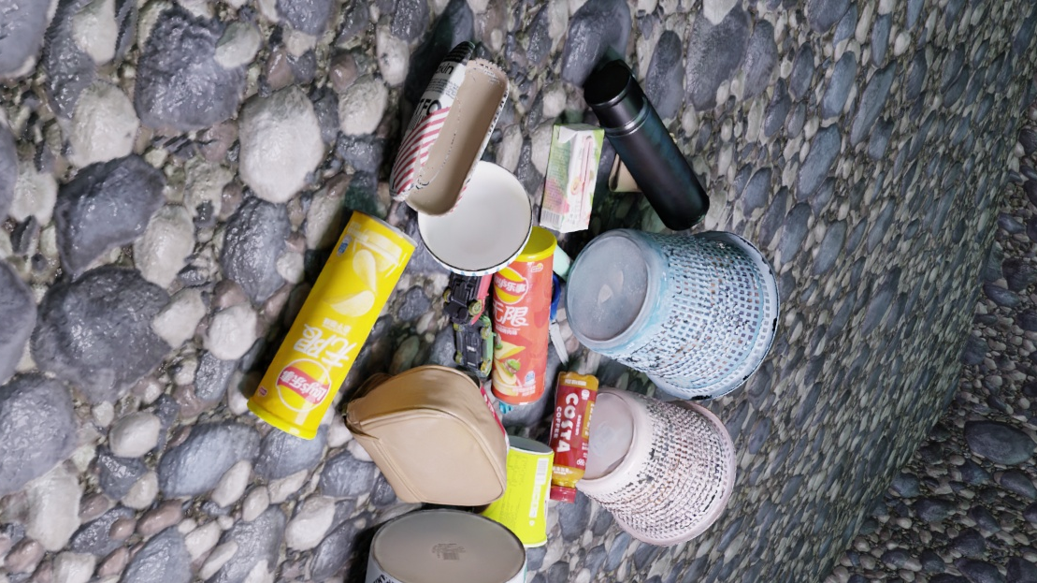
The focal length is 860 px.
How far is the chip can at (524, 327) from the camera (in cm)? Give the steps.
Edges: (533, 226), (518, 405)
Actual span across the line of sight ≈ 21.2 cm
Span in the image = √((533 - 518)² + (405 - 226)²) = 180 px
Distance from the camera = focal length · actual span / span in the image = 860 · 21.2 / 180 = 101.3 cm
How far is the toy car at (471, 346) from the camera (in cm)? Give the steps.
Edges: (482, 314), (485, 378)
Actual span across the line of sight ≈ 7.5 cm
Span in the image = √((485 - 482)² + (378 - 314)²) = 64 px
Distance from the camera = focal length · actual span / span in the image = 860 · 7.5 / 64 = 100.8 cm
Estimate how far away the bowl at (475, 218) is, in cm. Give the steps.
Edges: (434, 259), (523, 187)
Actual span across the line of sight ≈ 11.8 cm
Span in the image = √((523 - 434)² + (259 - 187)²) = 114 px
Distance from the camera = focal length · actual span / span in the image = 860 · 11.8 / 114 = 89.0 cm
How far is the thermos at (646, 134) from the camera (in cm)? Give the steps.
Edges: (596, 67), (694, 225)
Actual span across the line of sight ≈ 23.0 cm
Span in the image = √((694 - 596)² + (225 - 67)²) = 186 px
Distance from the camera = focal length · actual span / span in the image = 860 · 23.0 / 186 = 106.3 cm
